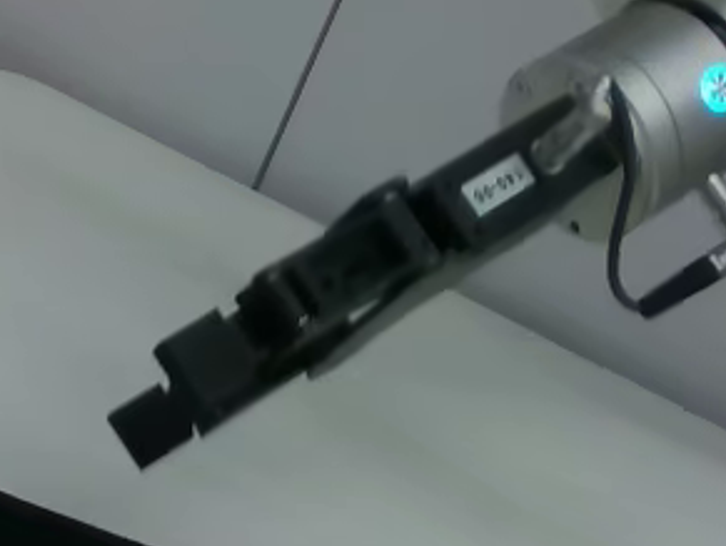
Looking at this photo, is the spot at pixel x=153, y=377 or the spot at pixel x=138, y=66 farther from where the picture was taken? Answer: spot at pixel x=138, y=66
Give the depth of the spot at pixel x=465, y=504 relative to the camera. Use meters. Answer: 0.605
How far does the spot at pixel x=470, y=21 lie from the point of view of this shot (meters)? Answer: 0.842
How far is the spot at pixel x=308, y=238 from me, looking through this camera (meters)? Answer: 0.827
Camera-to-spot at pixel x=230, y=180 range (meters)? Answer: 0.859
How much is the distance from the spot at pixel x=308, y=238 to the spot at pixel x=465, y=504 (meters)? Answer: 0.258
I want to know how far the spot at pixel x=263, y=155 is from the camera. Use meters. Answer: 0.879
